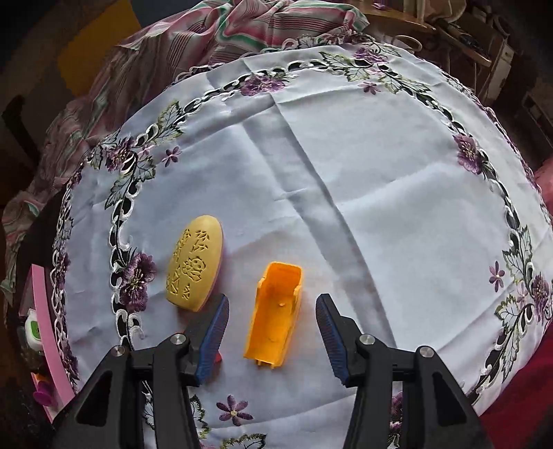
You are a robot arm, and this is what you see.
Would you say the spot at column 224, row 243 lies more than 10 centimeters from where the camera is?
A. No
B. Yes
B
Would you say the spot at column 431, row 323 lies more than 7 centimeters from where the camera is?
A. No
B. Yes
B
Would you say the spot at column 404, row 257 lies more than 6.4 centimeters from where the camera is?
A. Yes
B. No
A
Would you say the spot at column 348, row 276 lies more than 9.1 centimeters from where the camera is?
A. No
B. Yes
B
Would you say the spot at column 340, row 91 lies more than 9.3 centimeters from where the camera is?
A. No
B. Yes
B
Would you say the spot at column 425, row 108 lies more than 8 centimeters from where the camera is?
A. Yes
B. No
A
